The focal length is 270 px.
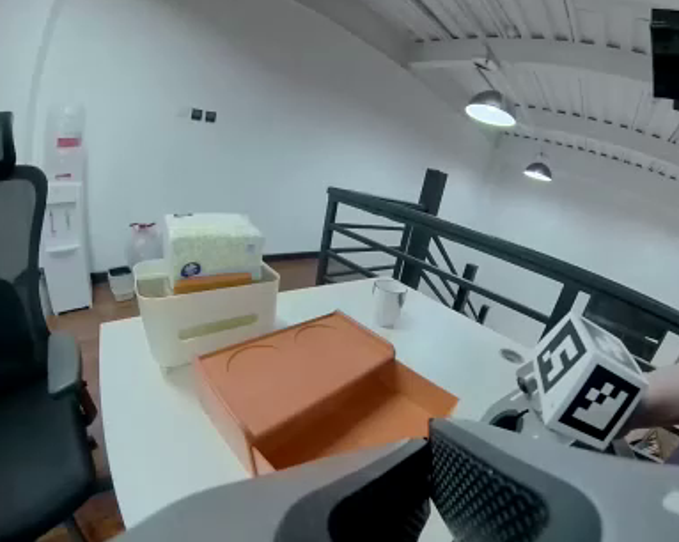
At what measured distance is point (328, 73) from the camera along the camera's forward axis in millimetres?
2290

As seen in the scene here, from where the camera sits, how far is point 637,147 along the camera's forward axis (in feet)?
5.990

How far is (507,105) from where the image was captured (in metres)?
1.729

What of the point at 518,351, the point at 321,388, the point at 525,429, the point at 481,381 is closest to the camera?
the point at 525,429

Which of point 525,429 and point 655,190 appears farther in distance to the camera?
point 655,190

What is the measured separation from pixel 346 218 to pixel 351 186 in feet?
1.300

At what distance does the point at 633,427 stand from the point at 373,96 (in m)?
3.145

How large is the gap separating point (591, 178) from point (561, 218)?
754 mm

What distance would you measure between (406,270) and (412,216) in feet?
3.830

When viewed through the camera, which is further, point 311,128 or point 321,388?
point 311,128

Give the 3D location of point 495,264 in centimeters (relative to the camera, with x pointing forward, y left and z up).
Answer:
(336.8, -219.0, 12.7)

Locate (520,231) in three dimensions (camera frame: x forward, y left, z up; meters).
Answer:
(3.431, -2.682, 0.678)

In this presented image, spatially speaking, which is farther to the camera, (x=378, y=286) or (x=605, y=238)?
(x=605, y=238)

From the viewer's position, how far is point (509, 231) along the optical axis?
3.560 m

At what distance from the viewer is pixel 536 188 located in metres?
3.226

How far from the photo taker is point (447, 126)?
3214mm

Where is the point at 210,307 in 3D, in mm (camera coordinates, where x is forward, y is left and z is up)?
(388, 188, -49)

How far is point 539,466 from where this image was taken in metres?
0.048

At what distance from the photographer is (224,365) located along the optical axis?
1.086ft

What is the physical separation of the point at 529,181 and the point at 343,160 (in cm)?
285.7

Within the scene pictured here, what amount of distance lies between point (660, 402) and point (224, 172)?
8.450ft

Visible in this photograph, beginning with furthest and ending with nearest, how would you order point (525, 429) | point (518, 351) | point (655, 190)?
point (655, 190) → point (518, 351) → point (525, 429)

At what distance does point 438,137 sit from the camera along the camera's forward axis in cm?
319.8
